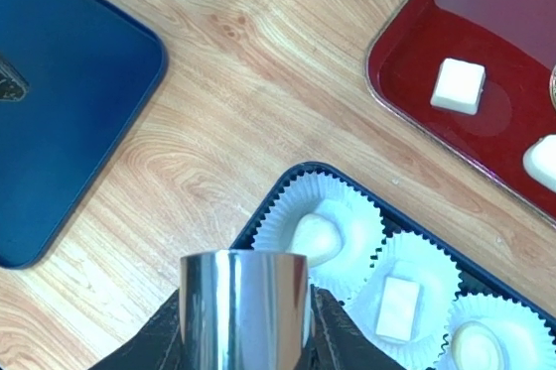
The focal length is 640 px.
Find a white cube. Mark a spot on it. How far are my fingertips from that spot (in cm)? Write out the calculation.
Where the fingertips would meet: pixel (246, 302), depth ≈ 14.9 cm
White cube: pixel (462, 75), depth ≈ 37.0 cm
Forward = object depth − fingertip depth = 37.0 − 14.9 = 22.1 cm
Right of the fingertips ≈ 12.4 cm
Down from the fingertips ≈ -10.6 cm
Distance = √(forward² + right² + down²) = √(22.1² + 12.4² + (-10.6)²) = 27.5 cm
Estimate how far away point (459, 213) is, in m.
0.38
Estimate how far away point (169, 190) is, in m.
0.41
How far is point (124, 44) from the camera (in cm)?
43.1
